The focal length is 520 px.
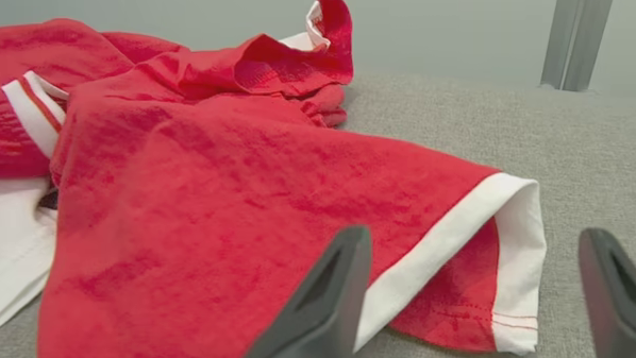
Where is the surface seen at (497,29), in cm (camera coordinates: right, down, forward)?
(25.2, -21.7, 71.7)

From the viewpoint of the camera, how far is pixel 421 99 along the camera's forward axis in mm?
398

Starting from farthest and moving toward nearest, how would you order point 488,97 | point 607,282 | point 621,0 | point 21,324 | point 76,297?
point 621,0, point 488,97, point 21,324, point 76,297, point 607,282

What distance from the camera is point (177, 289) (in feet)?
0.634

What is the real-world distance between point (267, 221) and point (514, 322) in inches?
4.16

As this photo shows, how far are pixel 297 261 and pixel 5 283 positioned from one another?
5.20 inches

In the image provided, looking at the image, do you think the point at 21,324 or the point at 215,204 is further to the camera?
the point at 21,324

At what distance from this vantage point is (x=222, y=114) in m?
0.224

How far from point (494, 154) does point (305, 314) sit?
264mm

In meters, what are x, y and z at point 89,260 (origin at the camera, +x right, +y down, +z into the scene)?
(-0.082, 0.031, 0.215)

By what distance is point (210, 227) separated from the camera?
207mm

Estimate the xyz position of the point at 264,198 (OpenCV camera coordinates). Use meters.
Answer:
(-0.020, 0.008, 0.215)

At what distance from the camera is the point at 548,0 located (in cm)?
67.8

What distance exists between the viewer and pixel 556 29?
27.33 inches

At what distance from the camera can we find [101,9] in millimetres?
859

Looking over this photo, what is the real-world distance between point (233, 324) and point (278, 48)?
0.189 metres

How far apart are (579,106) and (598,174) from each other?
0.371 feet

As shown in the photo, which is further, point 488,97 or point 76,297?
point 488,97

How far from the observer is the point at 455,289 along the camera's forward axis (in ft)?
0.678

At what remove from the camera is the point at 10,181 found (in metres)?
0.285

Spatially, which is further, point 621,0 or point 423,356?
point 621,0

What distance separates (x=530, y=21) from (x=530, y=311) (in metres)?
0.610

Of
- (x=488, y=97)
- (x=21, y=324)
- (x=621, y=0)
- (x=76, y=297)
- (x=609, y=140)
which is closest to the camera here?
(x=76, y=297)
